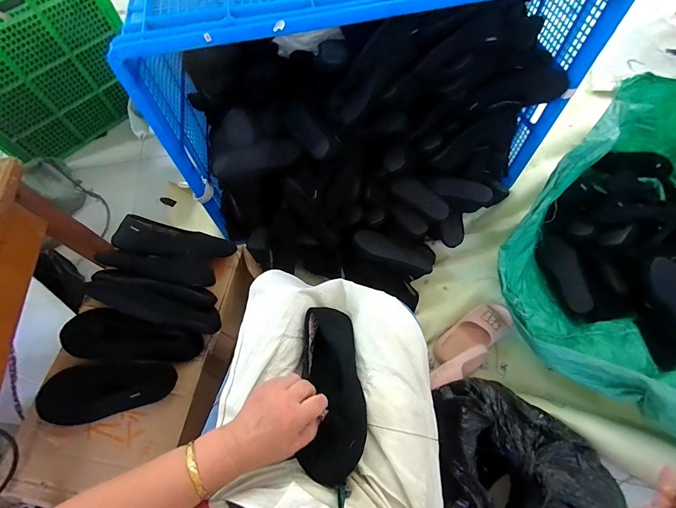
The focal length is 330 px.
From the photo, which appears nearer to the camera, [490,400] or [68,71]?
[490,400]

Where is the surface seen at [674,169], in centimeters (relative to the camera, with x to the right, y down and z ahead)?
(115.0, -28.8, 111.0)

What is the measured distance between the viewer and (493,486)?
2.367 ft

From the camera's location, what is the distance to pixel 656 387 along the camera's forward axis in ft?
2.233

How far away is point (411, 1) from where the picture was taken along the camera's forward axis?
59.4 cm

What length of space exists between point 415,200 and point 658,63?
181.4 centimetres

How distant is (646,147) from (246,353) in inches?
57.55

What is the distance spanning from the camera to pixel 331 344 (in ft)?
1.730

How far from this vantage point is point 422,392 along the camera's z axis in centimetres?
50.3

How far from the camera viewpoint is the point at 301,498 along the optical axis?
13.43 inches

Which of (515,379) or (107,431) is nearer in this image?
(107,431)

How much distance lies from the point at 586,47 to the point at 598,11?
0.068m

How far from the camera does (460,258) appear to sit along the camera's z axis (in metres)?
1.039

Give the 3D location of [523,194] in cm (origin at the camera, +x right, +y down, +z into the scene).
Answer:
(64.8, -21.0, 113.9)

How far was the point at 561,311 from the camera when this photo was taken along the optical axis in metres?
0.930

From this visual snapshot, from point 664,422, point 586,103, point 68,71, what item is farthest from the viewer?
point 586,103

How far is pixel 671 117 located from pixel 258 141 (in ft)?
4.417

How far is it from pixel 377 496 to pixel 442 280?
0.710m

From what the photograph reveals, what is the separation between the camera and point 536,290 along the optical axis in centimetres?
96.6

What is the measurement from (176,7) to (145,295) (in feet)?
1.853

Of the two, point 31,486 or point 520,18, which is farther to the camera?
point 520,18

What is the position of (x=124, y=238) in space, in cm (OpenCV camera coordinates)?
(-46.6, -3.3, 71.2)

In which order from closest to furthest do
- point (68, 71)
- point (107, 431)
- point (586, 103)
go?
point (107, 431) → point (68, 71) → point (586, 103)
